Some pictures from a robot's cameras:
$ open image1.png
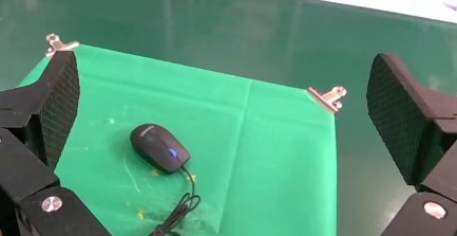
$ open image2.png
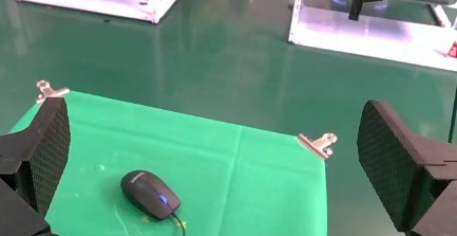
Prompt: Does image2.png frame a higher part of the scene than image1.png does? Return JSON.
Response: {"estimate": "yes"}

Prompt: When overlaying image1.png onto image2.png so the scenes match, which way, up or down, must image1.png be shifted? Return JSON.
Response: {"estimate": "down"}

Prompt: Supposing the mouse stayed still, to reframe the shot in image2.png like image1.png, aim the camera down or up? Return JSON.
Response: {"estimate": "down"}

